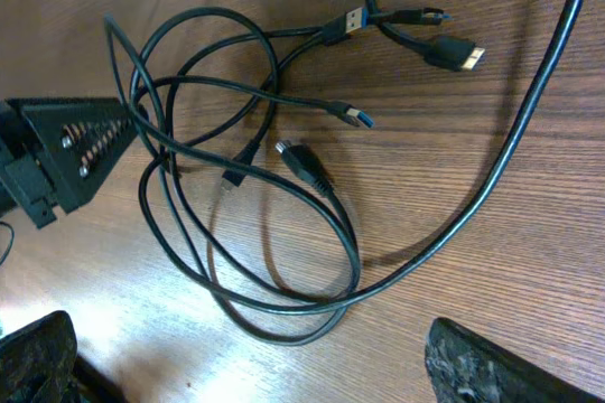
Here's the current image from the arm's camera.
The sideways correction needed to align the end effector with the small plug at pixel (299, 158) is 0.03 m right.
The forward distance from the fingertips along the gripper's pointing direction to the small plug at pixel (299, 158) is 0.18 m.
